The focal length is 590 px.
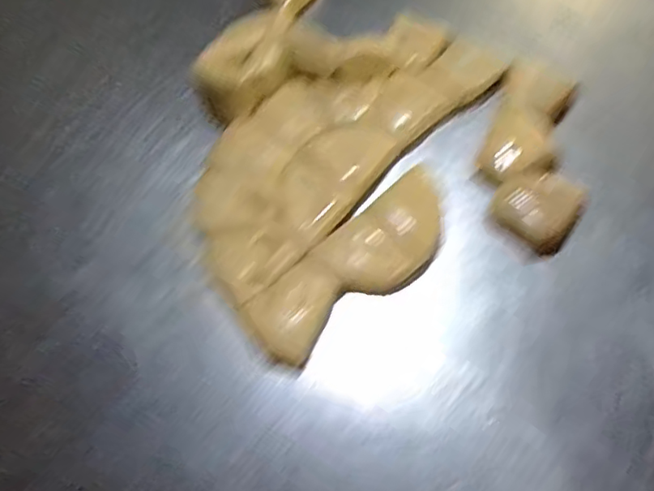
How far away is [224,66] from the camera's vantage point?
0.44 meters

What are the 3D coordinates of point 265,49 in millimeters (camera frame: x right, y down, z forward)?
(-47, -150, 454)

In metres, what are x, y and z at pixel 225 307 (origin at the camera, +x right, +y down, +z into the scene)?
(-0.066, 0.041, 0.399)

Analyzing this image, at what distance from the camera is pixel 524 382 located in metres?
0.35

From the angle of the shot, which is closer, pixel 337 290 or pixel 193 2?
pixel 337 290

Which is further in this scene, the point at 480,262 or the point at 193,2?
the point at 193,2

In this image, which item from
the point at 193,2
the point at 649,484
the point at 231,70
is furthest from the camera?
the point at 193,2

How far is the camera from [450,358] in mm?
368

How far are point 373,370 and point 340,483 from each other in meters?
0.07

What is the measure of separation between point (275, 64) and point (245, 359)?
0.713 ft

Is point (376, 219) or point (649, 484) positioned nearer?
point (649, 484)

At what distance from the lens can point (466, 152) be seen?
424 mm

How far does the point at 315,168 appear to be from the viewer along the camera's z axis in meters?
0.42

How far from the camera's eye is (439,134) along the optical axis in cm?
43.4

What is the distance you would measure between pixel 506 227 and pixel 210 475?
24.5cm

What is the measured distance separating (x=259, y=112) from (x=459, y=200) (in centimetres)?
16.3

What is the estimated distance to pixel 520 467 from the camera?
338 millimetres

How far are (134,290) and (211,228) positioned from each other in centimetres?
6.8

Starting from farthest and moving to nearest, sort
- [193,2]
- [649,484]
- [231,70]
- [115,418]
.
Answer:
[193,2] → [231,70] → [115,418] → [649,484]

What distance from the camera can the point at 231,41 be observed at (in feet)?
1.47

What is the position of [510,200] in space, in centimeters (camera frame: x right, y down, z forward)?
(12.7, -3.1, 39.5)

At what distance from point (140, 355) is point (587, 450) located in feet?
0.94

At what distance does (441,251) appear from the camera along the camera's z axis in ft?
1.30
